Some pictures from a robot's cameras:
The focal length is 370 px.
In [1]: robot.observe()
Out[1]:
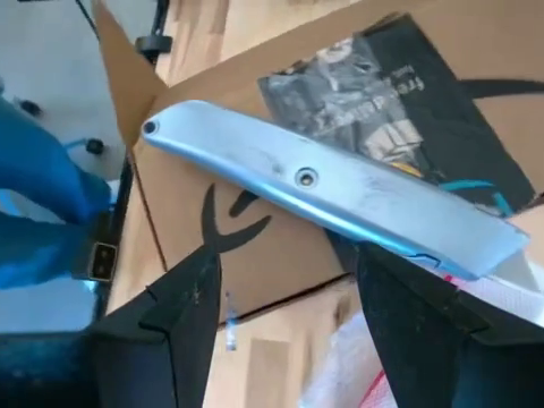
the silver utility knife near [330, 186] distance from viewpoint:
14.9 centimetres
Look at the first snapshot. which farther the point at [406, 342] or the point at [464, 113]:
The point at [464, 113]
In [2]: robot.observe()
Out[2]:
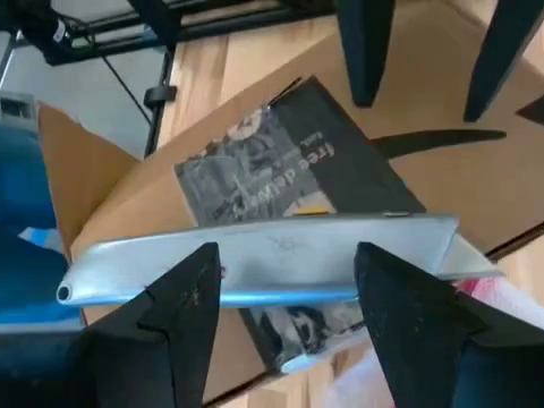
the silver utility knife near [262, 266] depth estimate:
13.1 centimetres
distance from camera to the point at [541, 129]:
12.9 centimetres
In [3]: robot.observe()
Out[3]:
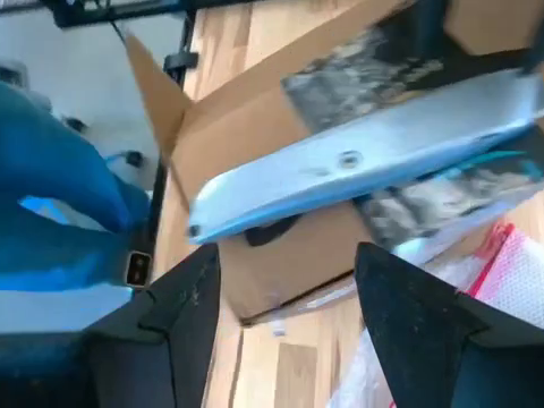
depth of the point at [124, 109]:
155.9 centimetres
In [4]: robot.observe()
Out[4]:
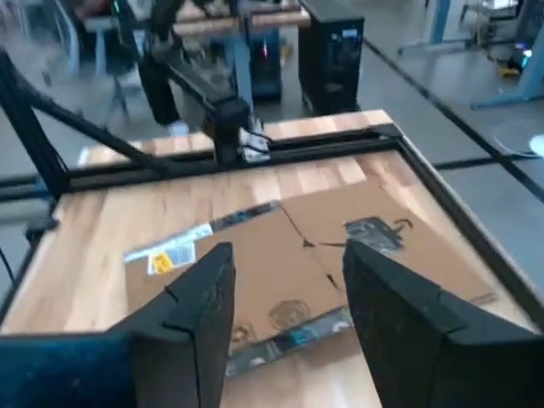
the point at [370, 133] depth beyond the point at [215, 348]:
75.7 centimetres
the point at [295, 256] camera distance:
55.2 centimetres
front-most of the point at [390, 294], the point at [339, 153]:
The point at [390, 294]
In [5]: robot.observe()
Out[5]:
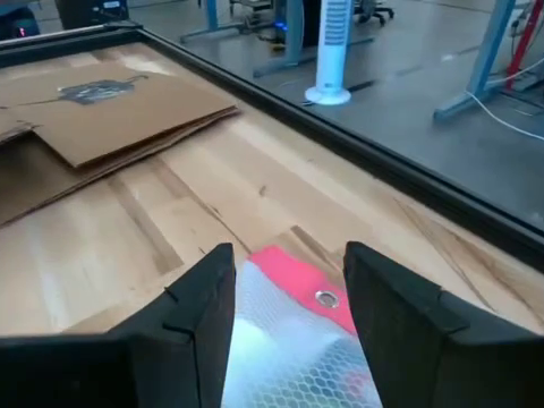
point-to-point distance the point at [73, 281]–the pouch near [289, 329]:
15.6 centimetres
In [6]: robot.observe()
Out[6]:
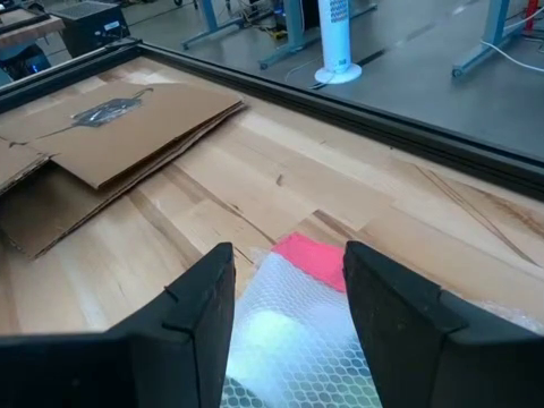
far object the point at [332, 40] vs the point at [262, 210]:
The point at [332, 40]
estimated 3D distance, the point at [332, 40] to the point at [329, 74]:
21.5 centimetres
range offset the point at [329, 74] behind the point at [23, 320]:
207.3 centimetres
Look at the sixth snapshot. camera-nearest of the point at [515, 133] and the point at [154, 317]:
The point at [154, 317]
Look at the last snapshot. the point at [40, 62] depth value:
205.4 centimetres
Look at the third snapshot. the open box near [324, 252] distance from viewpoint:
16.4 centimetres
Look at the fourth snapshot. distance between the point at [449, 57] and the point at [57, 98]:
337.1 centimetres
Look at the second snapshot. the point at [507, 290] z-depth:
34.3 centimetres
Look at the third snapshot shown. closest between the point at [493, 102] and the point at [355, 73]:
The point at [493, 102]
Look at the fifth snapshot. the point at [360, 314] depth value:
9.1 centimetres
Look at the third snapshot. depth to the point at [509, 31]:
15.9 centimetres
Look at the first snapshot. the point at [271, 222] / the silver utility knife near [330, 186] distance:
3.7 centimetres
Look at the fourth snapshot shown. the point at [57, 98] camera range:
297.7 centimetres
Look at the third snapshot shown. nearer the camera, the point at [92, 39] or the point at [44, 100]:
The point at [44, 100]
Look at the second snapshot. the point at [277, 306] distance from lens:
13.9 centimetres
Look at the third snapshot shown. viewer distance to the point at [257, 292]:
17.0 centimetres
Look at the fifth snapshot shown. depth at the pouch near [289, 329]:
17.6 centimetres
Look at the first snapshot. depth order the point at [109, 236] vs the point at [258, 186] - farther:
The point at [109, 236]
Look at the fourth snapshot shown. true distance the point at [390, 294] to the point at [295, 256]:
47.9 centimetres
